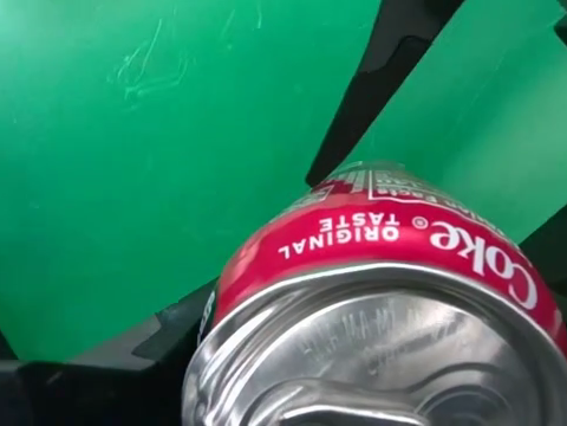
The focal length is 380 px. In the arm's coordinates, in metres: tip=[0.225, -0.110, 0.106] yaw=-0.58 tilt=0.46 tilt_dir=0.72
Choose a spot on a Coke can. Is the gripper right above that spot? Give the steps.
Coke can: at (389, 321)
Where the gripper would land: (368, 283)
Gap right in the image ~ -0.007 m (measured in the arm's xy plane; from this camera angle, the point appears right of the landing spot)
Gap up in the image ~ -0.002 m
Image right, in the arm's axes = (cos(yaw), sin(yaw)) = (cos(-0.58), sin(-0.58)) = (0.836, -0.548)
Image up, in the arm's axes = (-sin(yaw), cos(yaw)) = (0.548, 0.836)
Move = gap right * image right + gap up * image up = -0.007 * (0.836, -0.548) + (-0.002) * (0.548, 0.836) = (-0.007, 0.002) m
Goal = tip + move = (0.225, -0.110) + (-0.007, 0.002) = (0.218, -0.108) m
Length of the move = sqrt((-0.007)**2 + 0.002**2) = 0.007 m
Lined up (within 0.02 m)? 0.007 < 0.02, so yes
